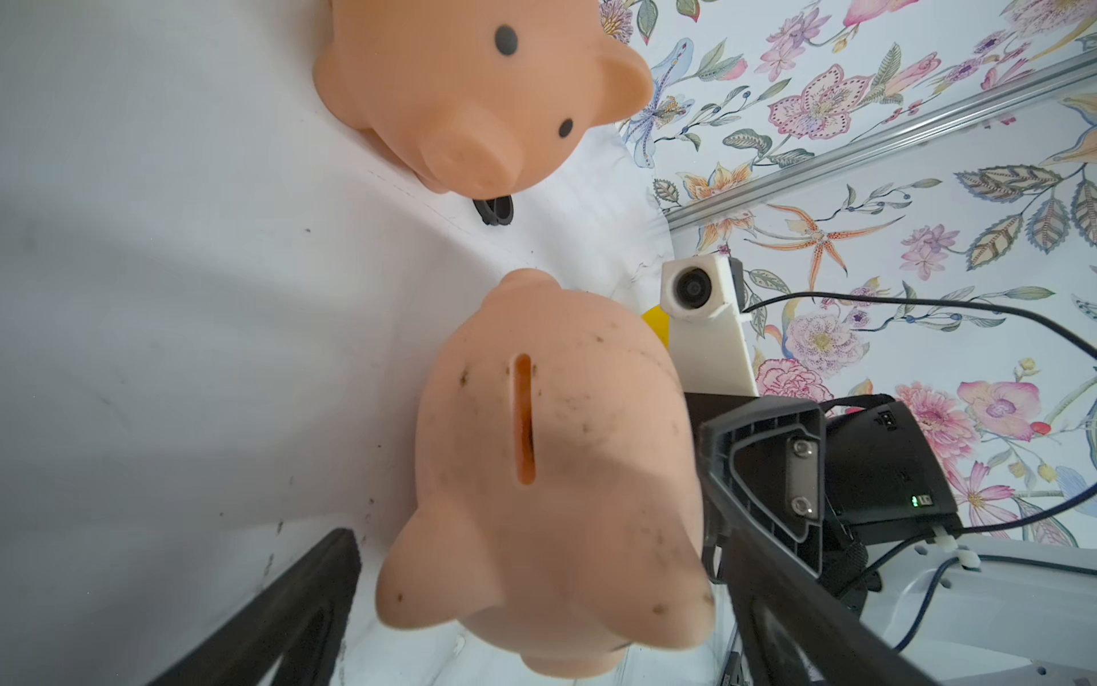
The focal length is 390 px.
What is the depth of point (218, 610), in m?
0.09
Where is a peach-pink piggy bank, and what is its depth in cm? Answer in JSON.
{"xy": [546, 546], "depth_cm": 9.5}
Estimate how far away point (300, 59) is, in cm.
14.4
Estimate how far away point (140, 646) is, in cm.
8.2
